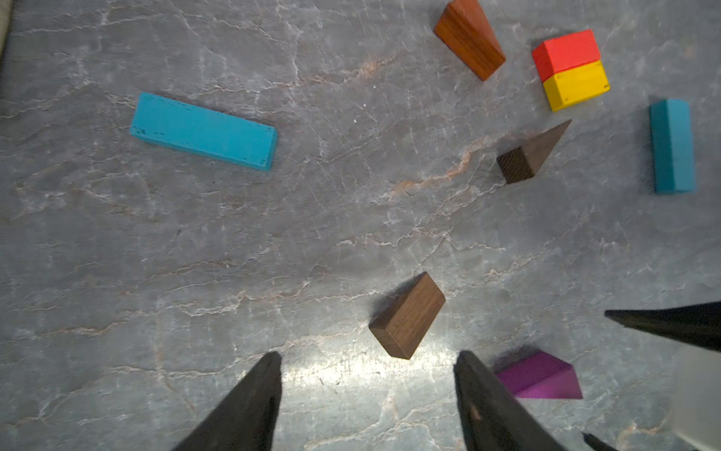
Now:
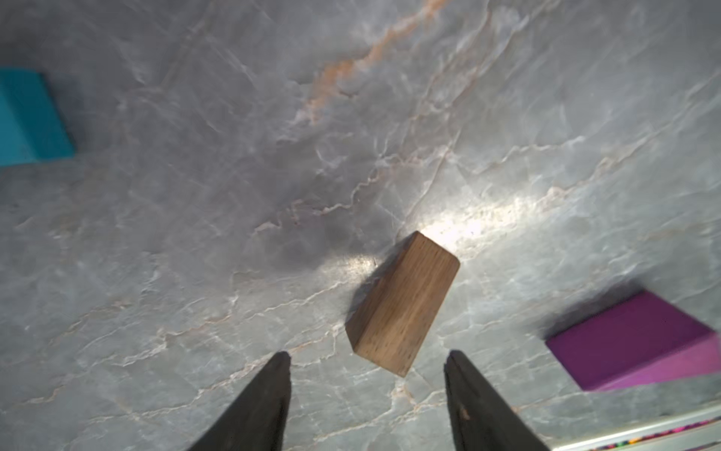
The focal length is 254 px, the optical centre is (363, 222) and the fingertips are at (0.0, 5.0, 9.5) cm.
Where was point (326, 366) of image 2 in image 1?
[344, 358]
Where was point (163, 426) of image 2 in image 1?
[177, 394]
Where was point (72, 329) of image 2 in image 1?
[177, 272]
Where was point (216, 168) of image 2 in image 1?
[335, 203]
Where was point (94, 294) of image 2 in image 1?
[215, 250]
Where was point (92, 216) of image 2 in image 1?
[253, 203]
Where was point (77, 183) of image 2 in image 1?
[257, 184]
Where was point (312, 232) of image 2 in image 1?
[371, 254]
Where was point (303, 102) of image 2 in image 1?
[389, 190]
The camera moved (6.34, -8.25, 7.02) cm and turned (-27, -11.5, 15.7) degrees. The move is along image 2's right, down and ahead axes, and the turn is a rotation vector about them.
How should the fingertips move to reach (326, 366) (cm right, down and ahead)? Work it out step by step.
Match in image 1: (344, 358)
Lens distortion: small
Without the rotation = (344, 358) rotated by (27, 11.5, -15.7) degrees = (413, 222)
Shift in y = 222 − 366 = -144 px
Pixels from centre = 222 − 222 = 0 px
Depth = (focal length × move down − pixels from centre × move ahead) ÷ shift = (254 × (-8.25) − 0 × 7.02) ÷ (-144) = (-2095.5 − 0) ÷ (-144) = -2095.5 ÷ (-144) = 14.6 cm
Right of the camera ≈ -2.2 cm
Down from the camera ≈ 7.8 cm
Offset = (right, down, depth) − fingertips = (-2.2, 7.8, 14.6) − (0.0, 5.0, 9.5) = (-2.2, 2.8, 5.1) cm
Between the fingers? no
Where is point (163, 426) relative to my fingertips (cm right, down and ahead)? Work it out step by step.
Match in image 1: (177, 394)
Lens distortion: small
Without the rotation = (177, 394) rotated by (27, 11.5, -15.7) degrees = (295, 272)
Shift in y = 272 − 426 = -154 px
Pixels from centre = 272 − 222 = 50 px
Depth = (focal length × move down − pixels from centre × move ahead) ÷ shift = (254 × (-8.25) − 50 × 7.02) ÷ (-154) = (-2095.5 − 351) ÷ (-154) = -2446.5 ÷ (-154) = 15.9 cm
Right of the camera ≈ -12.6 cm
Down from the camera ≈ 12.0 cm
Offset = (right, down, depth) − fingertips = (-12.6, 12.0, 15.9) − (0.0, 5.0, 9.5) = (-12.6, 7.0, 6.4) cm
Between the fingers? no
